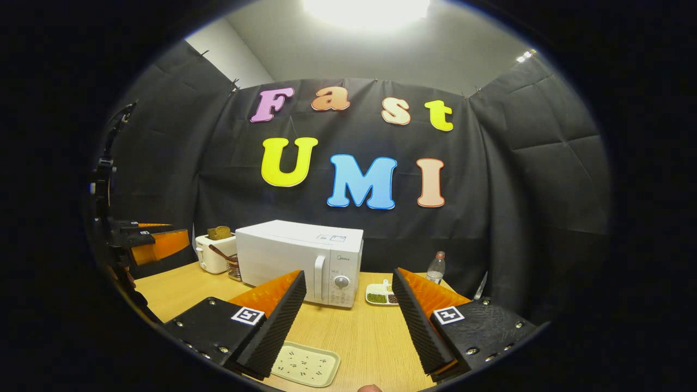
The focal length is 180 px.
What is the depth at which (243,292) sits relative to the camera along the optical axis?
1.425 ft

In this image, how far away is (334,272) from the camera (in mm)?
435

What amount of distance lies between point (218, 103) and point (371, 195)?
1.420 m

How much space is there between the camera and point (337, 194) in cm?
86.2

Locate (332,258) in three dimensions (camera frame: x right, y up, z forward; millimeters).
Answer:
(-43, -174, 435)

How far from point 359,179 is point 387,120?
0.442 m

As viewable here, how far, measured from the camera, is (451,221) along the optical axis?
81.1 cm

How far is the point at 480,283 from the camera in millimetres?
741

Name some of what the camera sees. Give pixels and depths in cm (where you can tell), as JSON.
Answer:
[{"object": "microwave", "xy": [294, 256], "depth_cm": 44.6}, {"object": "food dish", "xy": [381, 294], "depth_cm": 53.5}, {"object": "pale speckled tray", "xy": [306, 363]}, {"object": "small basket", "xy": [233, 267], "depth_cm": 49.9}]

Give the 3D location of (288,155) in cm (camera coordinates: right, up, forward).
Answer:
(-33.1, 27.6, 88.6)

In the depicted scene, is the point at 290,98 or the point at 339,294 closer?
the point at 339,294

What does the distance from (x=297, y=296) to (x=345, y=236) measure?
0.462 m

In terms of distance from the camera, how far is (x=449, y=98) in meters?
0.879

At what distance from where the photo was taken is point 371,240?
0.843 meters

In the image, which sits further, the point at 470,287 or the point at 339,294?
the point at 470,287

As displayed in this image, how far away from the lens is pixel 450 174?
833 millimetres

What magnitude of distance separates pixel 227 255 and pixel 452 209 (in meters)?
1.086
